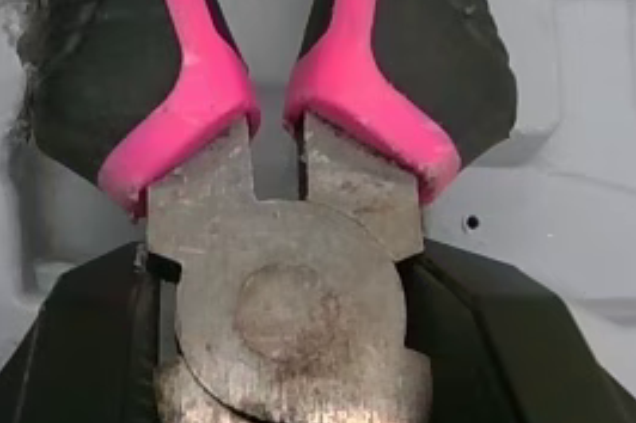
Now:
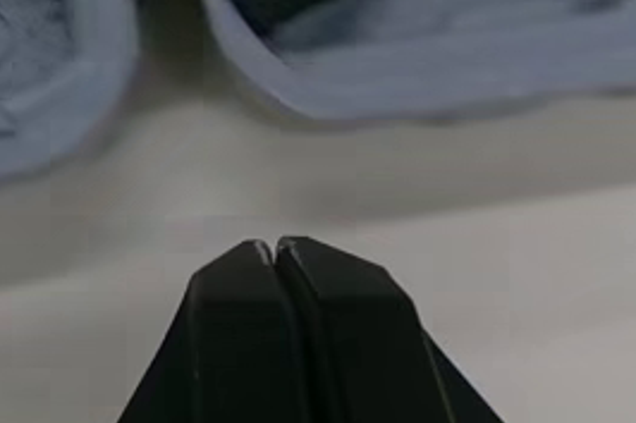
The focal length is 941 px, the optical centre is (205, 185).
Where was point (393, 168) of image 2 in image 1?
out of view
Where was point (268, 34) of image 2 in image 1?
out of view
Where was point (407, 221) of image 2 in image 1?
out of view
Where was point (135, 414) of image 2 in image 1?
on the gripper
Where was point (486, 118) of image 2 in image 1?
out of view
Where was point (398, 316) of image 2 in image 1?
on the gripper
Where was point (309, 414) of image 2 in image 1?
on the gripper
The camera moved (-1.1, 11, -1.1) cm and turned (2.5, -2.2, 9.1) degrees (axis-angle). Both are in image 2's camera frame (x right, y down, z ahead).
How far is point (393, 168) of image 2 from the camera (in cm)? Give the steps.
Same point in image 1: out of view, so can't triangulate
Estimated depth ≈ 12.6 cm
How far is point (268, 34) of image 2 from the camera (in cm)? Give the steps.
Same point in image 1: out of view, so can't triangulate
Estimated depth ≈ 10.9 cm
